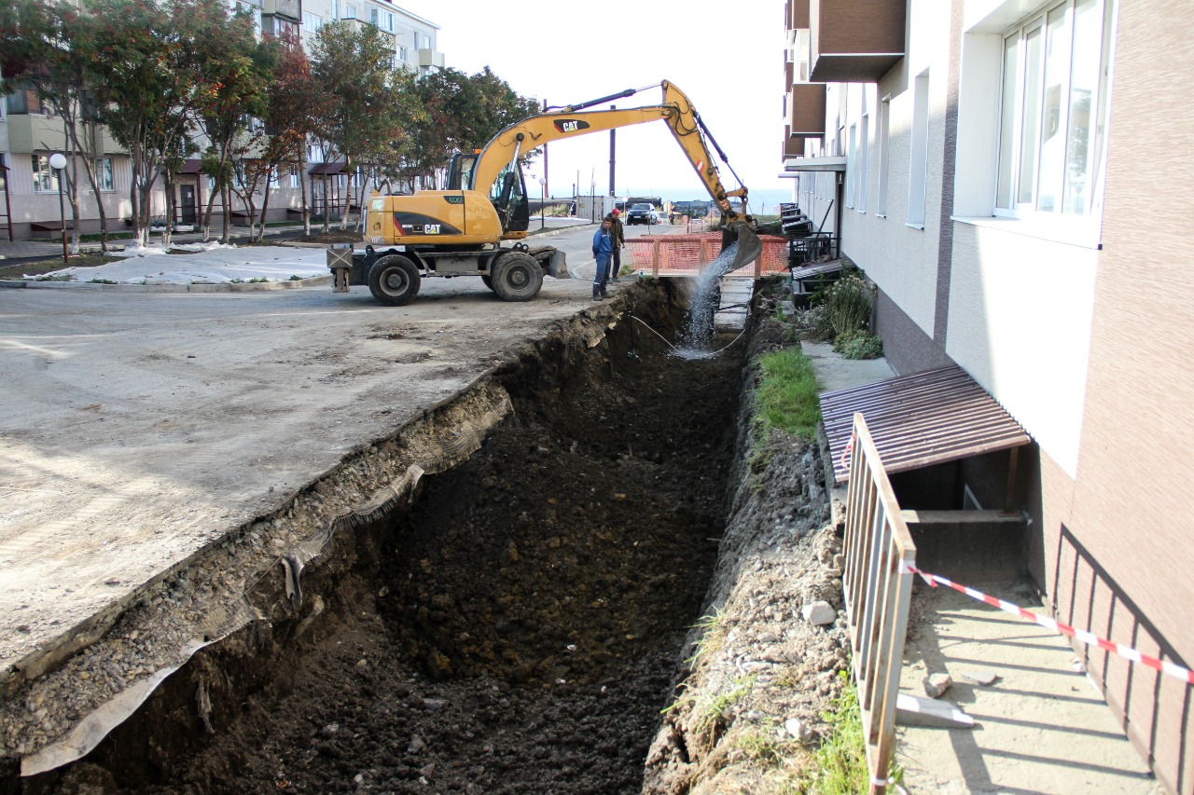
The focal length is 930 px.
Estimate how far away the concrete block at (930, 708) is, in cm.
371.9
